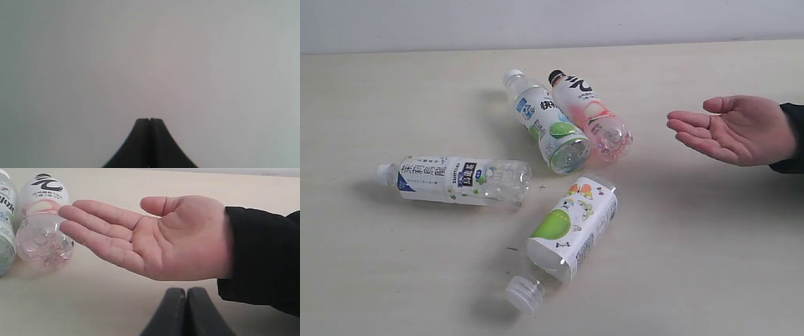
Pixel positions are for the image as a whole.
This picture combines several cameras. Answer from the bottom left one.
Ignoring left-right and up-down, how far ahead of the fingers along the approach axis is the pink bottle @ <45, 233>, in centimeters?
About 26.0 centimeters
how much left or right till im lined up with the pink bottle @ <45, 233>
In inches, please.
6.3 inches left
